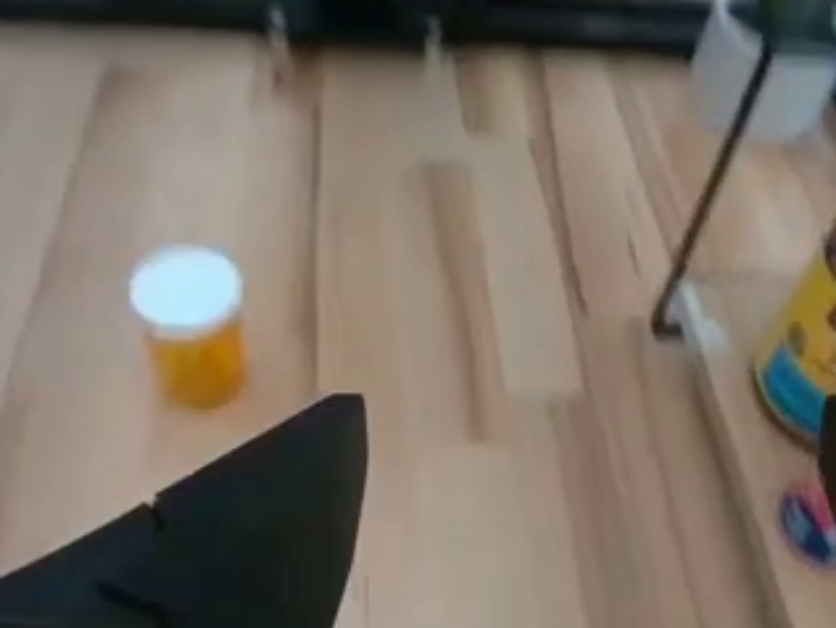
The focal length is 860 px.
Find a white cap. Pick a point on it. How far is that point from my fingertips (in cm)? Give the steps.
Where the fingertips would meet: pixel (609, 426), depth ≈ 10.9 cm
White cap: pixel (188, 283), depth ≈ 36.4 cm
Forward = object depth − fingertip depth = 36.4 − 10.9 = 25.5 cm
Right of the fingertips ≈ -15.4 cm
Down from the fingertips ≈ -1.7 cm
Total distance = √(forward² + right² + down²) = √(25.5² + (-15.4)² + (-1.7)²) = 29.8 cm
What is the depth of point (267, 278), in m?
0.459
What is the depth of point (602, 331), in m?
0.473
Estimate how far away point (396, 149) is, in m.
0.548
